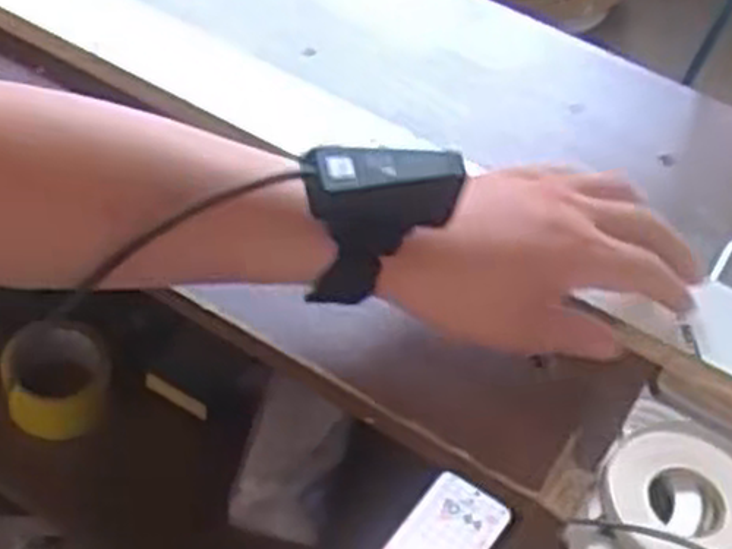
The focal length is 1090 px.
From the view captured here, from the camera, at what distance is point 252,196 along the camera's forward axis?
1.593 feet

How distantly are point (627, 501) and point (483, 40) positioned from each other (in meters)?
0.933

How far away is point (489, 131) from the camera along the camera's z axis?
73.6 centimetres

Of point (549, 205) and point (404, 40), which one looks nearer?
point (549, 205)

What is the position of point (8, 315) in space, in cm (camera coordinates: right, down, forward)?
(-36.4, 4.2, 108.0)

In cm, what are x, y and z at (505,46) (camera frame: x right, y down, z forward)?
(9.3, -15.5, 76.0)

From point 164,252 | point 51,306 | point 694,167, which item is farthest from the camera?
point 51,306

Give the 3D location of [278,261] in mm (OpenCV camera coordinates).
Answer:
(-42, -6, 524)

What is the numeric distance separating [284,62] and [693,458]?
1.076 meters

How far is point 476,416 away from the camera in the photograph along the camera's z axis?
1.977 feet

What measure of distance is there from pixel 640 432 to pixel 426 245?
113.3 cm

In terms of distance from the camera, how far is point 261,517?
3.084 ft

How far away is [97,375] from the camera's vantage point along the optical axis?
3.234ft

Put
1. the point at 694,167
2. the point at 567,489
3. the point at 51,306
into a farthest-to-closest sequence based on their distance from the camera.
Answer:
the point at 51,306 > the point at 694,167 > the point at 567,489

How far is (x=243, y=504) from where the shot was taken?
3.048ft

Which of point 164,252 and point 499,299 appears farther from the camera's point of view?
point 499,299

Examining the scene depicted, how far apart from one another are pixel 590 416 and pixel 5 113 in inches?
13.01

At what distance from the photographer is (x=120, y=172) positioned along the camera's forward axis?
482 mm

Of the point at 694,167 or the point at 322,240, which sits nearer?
the point at 322,240

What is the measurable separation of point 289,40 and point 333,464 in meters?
0.387

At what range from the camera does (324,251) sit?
0.518 metres

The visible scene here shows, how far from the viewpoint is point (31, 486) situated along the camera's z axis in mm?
987

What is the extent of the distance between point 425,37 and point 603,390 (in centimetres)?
29.3
